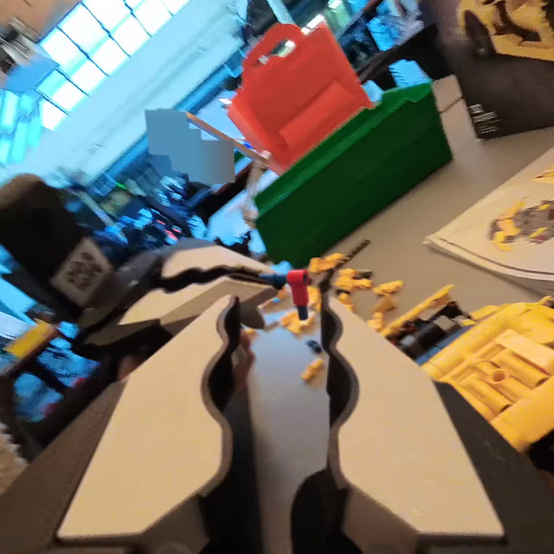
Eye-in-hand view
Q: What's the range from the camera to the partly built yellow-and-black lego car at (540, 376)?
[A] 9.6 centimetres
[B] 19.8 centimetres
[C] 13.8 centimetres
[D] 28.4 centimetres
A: C
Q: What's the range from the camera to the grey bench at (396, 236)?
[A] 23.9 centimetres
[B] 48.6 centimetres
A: B
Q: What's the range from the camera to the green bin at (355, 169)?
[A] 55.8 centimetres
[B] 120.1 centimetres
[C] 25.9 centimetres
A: A
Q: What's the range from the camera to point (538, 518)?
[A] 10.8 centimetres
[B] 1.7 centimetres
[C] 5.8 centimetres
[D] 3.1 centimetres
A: C
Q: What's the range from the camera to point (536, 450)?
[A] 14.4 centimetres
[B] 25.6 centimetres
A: A
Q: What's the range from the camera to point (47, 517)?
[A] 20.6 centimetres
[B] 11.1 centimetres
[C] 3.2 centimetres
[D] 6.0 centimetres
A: D
